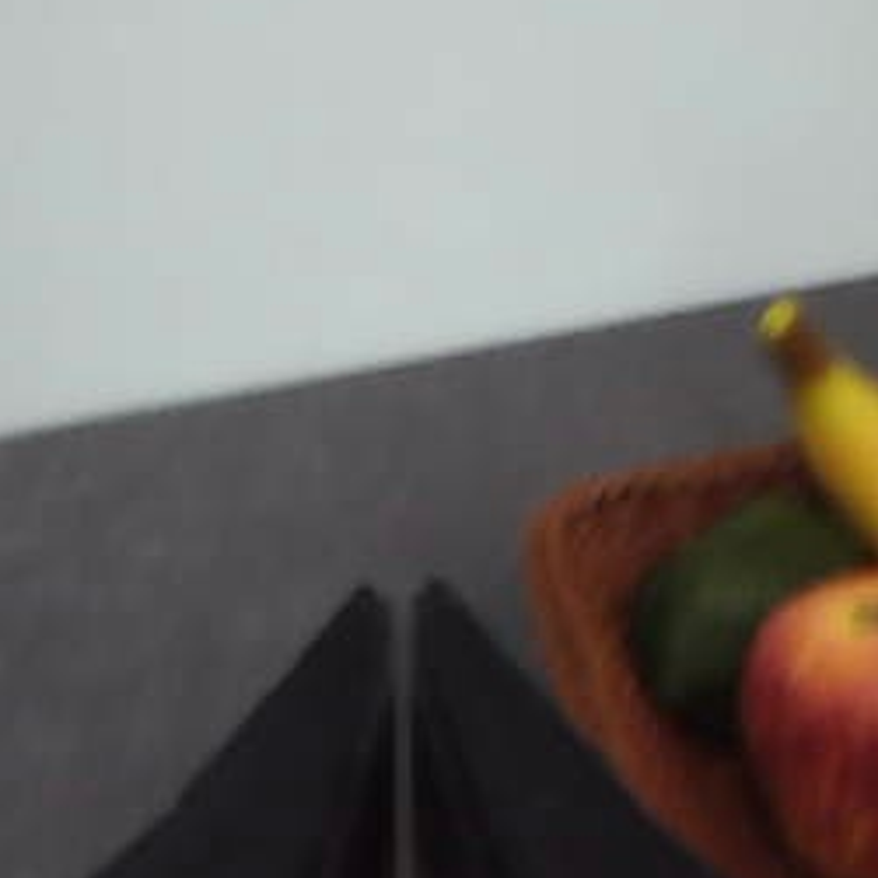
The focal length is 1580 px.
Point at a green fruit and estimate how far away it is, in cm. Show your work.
Location: (708, 596)
Edges: (656, 702), (806, 500)
Span in pixels = √((806 - 656)² + (702 - 500)²) = 252 px
Physical span ≈ 7.2 cm
Distance from the camera = focal length · physical span / span in pixels = 1580 · 7.2 / 252 = 45.1 cm
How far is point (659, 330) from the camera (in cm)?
75.9
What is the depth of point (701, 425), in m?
0.660
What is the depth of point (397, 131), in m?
0.724
